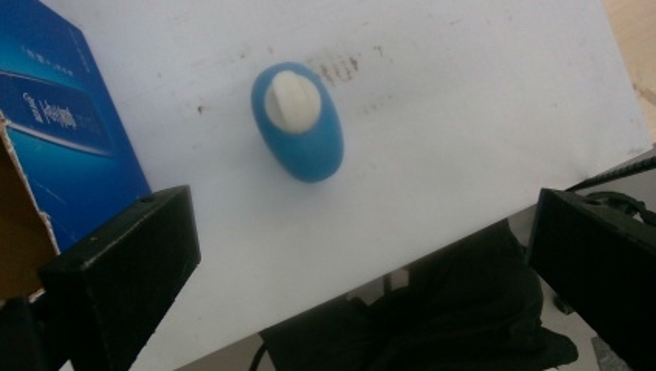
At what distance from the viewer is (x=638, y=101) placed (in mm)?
410

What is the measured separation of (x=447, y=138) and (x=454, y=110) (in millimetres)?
34

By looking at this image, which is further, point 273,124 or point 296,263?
point 296,263

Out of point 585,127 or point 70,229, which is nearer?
point 70,229

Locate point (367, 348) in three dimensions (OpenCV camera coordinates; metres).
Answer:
(0.062, 0.247, 0.503)

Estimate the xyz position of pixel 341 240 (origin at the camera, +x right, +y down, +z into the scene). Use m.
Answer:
(0.017, 0.064, 0.386)

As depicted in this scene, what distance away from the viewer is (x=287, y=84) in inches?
7.31

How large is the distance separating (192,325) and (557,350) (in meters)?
0.499

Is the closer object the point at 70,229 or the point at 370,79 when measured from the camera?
the point at 70,229

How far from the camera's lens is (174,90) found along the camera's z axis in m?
0.369

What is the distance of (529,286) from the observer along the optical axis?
483 millimetres

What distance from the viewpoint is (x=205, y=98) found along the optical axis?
372 millimetres

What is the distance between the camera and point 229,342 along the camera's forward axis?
37.9cm

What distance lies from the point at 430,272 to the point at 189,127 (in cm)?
39.9

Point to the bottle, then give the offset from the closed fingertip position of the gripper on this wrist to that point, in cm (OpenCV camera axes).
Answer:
[302, 129], offset (-2.5, -4.0, 8.5)

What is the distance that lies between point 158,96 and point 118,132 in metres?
0.057

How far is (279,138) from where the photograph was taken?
0.668 feet

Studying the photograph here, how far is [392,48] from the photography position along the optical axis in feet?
1.263
